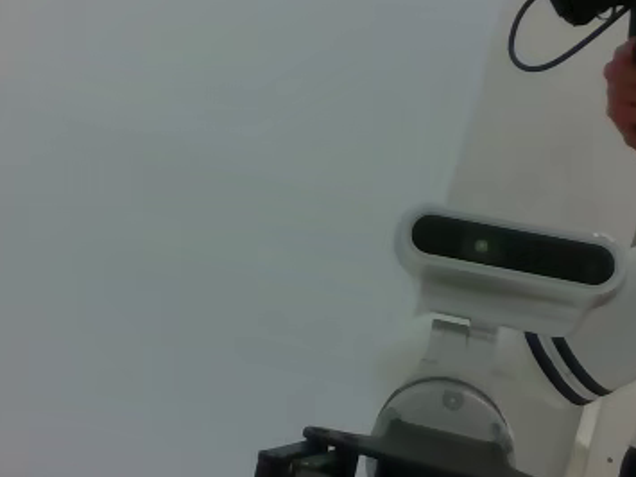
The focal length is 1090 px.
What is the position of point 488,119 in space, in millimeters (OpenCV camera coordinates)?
(267, -188, 1746)

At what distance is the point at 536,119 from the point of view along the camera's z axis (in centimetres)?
174.2

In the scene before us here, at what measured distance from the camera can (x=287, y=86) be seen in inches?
32.54

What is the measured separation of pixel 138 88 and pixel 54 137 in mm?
76

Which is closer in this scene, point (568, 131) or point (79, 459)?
point (79, 459)

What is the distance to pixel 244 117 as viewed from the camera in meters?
0.829

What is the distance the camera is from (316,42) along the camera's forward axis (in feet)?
2.702

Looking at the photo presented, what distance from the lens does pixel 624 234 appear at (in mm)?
1743

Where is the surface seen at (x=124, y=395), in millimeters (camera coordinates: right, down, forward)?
(-151, 123, 842)

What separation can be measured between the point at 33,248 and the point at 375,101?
0.944 feet

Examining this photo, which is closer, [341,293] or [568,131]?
[341,293]

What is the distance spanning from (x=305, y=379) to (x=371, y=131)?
0.644 feet

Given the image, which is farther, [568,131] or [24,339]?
[568,131]

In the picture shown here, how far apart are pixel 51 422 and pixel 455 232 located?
0.409m

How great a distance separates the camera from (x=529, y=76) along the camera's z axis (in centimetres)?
174.5

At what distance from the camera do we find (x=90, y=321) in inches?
33.15

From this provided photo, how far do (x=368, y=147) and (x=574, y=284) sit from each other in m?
0.287

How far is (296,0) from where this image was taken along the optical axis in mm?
821

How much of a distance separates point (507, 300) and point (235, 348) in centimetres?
29.7

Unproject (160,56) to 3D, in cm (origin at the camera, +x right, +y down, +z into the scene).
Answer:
(-12.0, -13.8, 82.5)

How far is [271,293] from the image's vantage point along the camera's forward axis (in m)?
0.838
